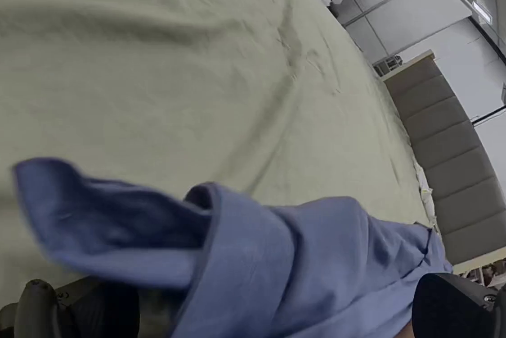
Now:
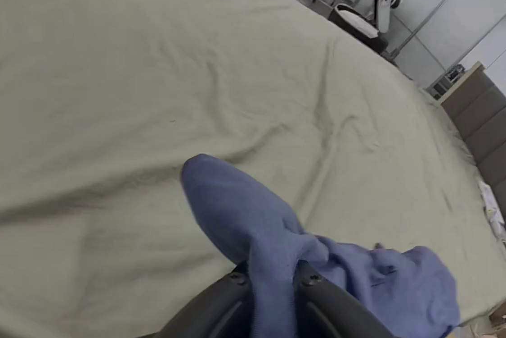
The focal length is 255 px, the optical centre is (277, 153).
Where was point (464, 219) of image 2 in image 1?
[407, 191]
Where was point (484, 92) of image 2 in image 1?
[430, 79]
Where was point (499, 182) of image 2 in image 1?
[432, 167]
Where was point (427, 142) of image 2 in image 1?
[376, 108]
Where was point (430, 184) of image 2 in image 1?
[381, 147]
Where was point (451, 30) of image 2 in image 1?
[403, 19]
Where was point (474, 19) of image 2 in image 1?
[429, 15]
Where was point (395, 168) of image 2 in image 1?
[354, 119]
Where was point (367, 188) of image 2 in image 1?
[332, 129]
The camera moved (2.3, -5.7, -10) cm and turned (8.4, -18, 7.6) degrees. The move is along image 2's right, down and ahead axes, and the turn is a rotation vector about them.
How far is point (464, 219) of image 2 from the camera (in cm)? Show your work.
Same point in image 1: (407, 191)
Lens distortion: too large to triangulate
Depth by eye ≈ 57.5 cm
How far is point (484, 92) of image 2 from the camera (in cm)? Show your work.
Same point in image 1: (430, 79)
Lens distortion: too large to triangulate
Depth by eye ≈ 108.1 cm
